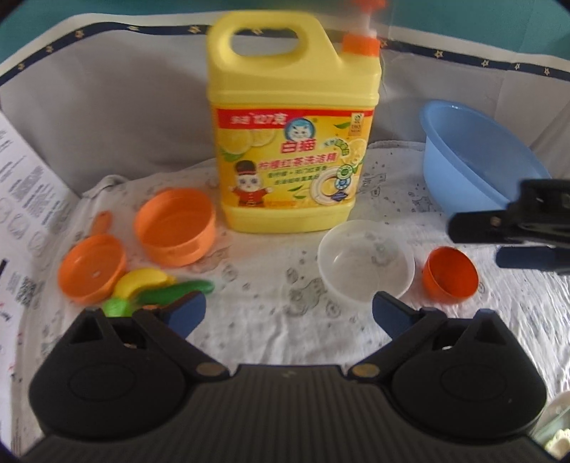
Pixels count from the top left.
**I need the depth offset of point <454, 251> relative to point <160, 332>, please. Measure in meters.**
0.171

